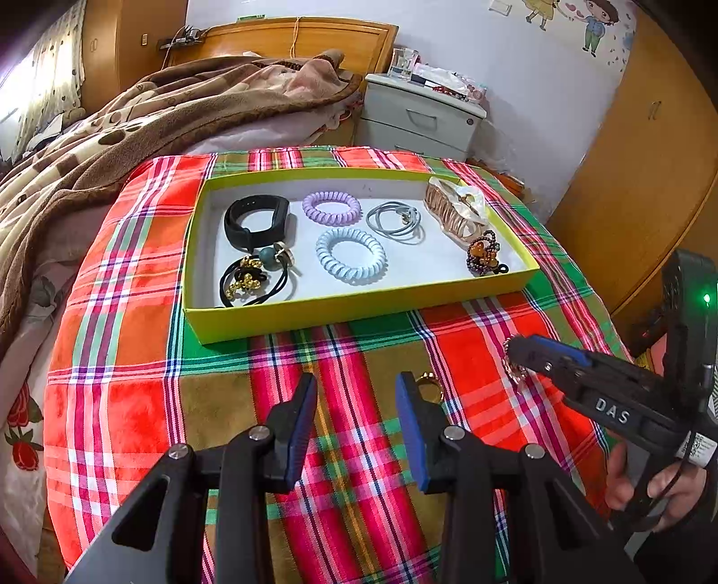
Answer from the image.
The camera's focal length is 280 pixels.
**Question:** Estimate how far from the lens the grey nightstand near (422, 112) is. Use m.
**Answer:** 0.702

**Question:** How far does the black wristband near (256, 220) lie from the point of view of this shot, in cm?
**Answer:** 22.2

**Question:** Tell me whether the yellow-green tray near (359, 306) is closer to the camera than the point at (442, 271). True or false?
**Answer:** true

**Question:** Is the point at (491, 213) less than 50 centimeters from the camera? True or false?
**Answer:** true

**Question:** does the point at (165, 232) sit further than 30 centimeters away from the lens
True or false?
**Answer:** false

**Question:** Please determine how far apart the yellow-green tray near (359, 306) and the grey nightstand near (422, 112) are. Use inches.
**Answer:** 33.5

